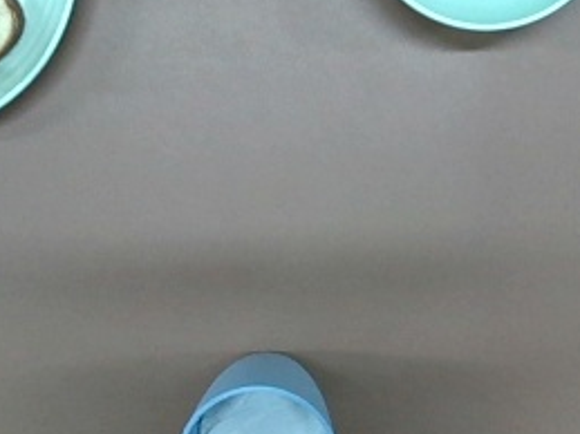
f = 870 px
> Report the depth value at pixel (281, 25).
1: 124.7 cm
2: 49.5 cm
3: 31.2 cm
4: 78.6 cm
2
> I want to know how far pixel (390, 153) is from the camera.
1: 50.3 cm
2: 92.2 cm
3: 168.9 cm
4: 309.2 cm
1
> How far does pixel (493, 211) lie from the point of view of this shot?
1: 104.4 cm
2: 24.6 cm
3: 50.7 cm
4: 215.0 cm
3
